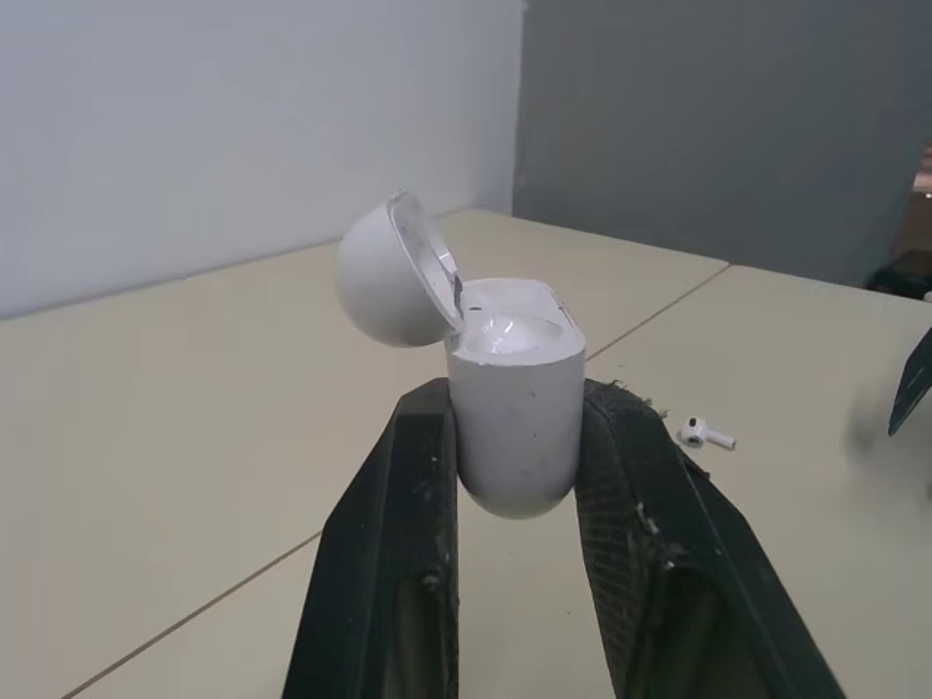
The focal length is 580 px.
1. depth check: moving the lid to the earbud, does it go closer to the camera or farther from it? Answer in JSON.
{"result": "farther"}
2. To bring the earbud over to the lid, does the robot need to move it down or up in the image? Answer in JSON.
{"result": "up"}
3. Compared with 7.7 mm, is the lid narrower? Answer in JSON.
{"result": false}
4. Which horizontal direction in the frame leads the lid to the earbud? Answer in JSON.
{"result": "right"}
